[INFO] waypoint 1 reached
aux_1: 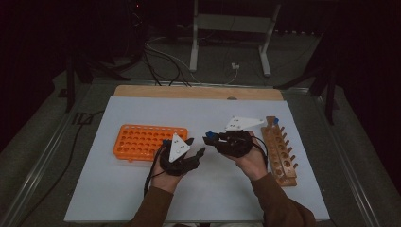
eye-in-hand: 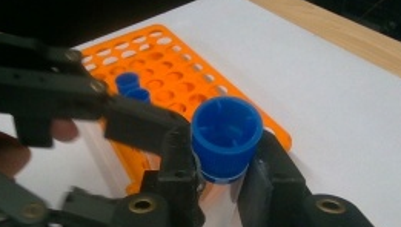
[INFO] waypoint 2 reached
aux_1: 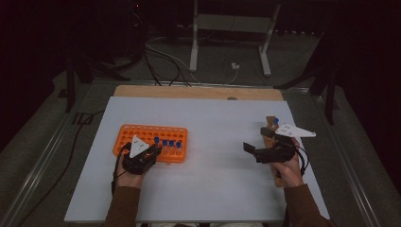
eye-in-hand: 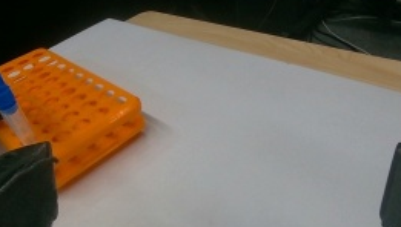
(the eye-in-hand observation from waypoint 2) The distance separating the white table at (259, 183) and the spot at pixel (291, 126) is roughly 8.2cm.
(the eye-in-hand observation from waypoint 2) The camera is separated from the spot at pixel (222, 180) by 29.8cm.
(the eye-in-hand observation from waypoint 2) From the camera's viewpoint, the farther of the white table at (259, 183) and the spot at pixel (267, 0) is the spot at pixel (267, 0).
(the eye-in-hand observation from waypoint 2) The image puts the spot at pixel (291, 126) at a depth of 34.3cm.
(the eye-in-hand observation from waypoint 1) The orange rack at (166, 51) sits 37.8cm from the camera.
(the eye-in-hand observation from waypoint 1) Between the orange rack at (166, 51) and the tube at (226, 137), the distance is 30.3cm.
